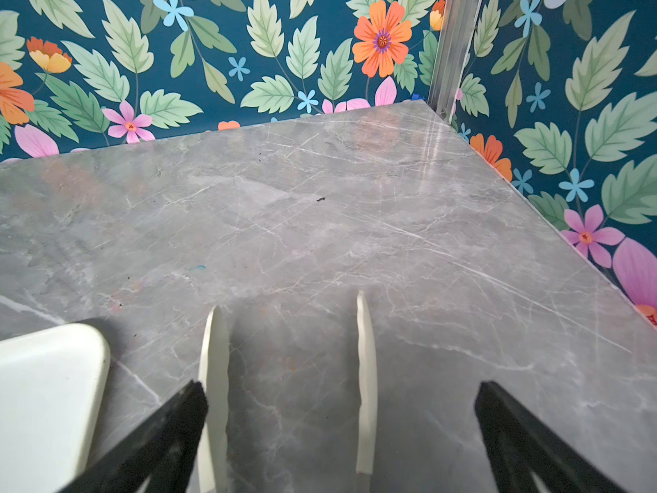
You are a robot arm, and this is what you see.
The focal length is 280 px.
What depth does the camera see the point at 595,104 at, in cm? 24.1 centimetres
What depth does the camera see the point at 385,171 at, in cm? 30.8 centimetres
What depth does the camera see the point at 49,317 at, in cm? 21.8 centimetres
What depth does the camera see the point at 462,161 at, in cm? 31.1 centimetres
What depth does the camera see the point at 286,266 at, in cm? 23.3 centimetres
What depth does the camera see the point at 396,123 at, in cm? 37.2 centimetres
